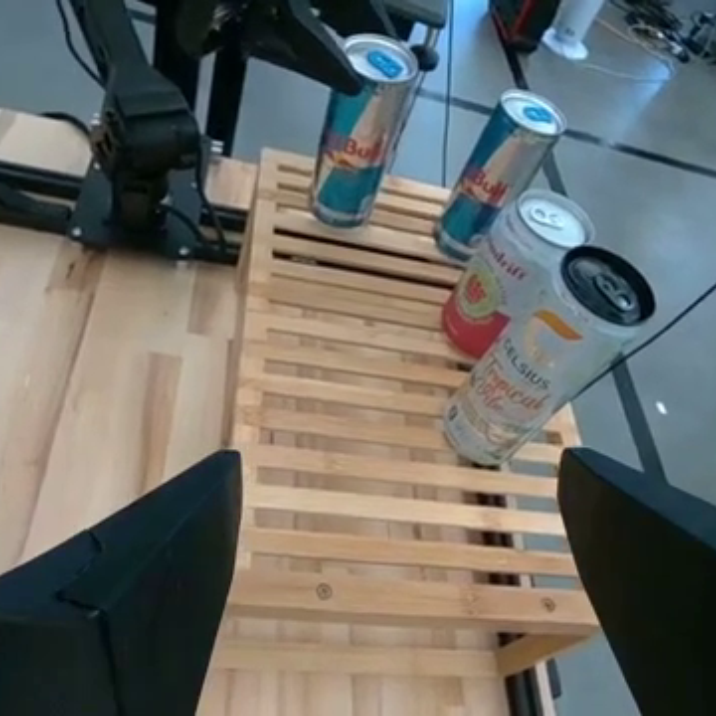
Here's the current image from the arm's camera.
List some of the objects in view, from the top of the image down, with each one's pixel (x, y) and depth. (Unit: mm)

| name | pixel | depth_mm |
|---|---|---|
| blue red bull can | [516, 142] | 464 |
| white and red can | [504, 279] | 429 |
| white celsius can | [595, 303] | 326 |
| wooden slatted rack | [358, 506] | 394 |

